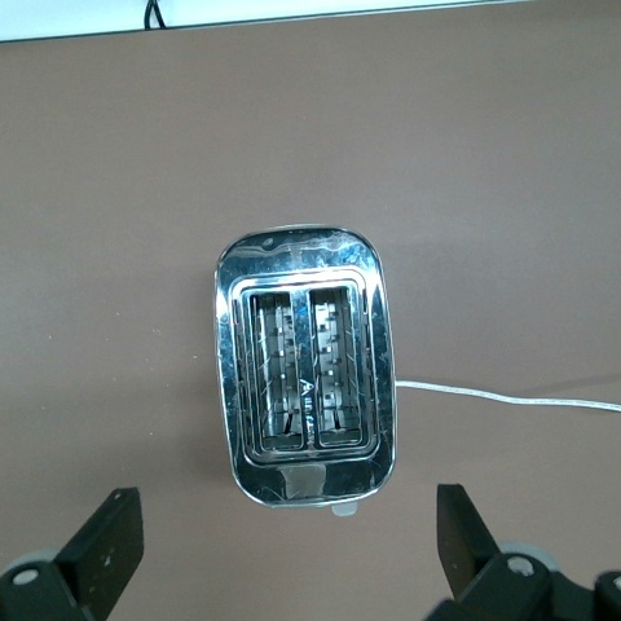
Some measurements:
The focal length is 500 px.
At which pixel can you see the toaster, and how far away, in cm? -> <304, 375>, 44.5cm
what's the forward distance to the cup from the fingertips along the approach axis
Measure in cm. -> not in the image
